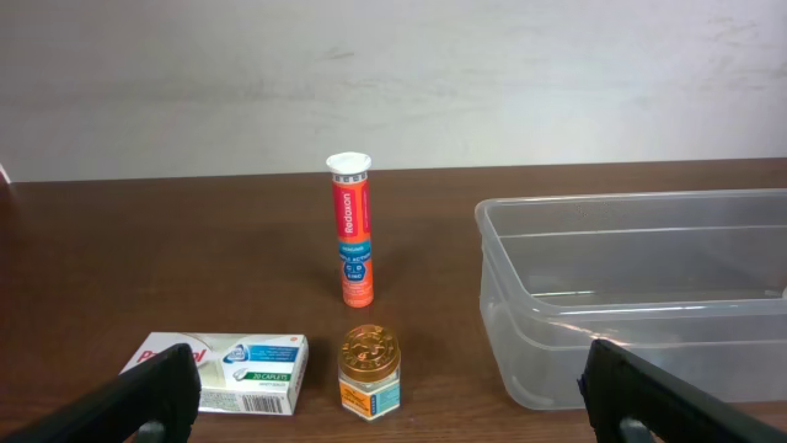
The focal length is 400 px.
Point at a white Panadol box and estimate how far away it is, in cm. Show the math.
Location: (250, 364)
Edge pixels: (214, 411), (216, 334)
Apparent size = sqrt((216 - 214)**2 + (411 - 334)**2) = 77 px
Real size ~ 5.3 cm
Depth = focal length * real size / apparent size = 400 * 5.3 / 77 = 27.5 cm
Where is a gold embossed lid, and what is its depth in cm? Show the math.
Location: (370, 357)
Edge pixels: (340, 353), (399, 353)
Apparent size = 399 - 340 = 59 px
Real size ~ 3.7 cm
Depth = focal length * real size / apparent size = 400 * 3.7 / 59 = 25.1 cm
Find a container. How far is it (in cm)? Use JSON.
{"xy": [648, 271], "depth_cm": 35.4}
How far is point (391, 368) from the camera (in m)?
0.245
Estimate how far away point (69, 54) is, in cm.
52.4
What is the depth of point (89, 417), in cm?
6.3
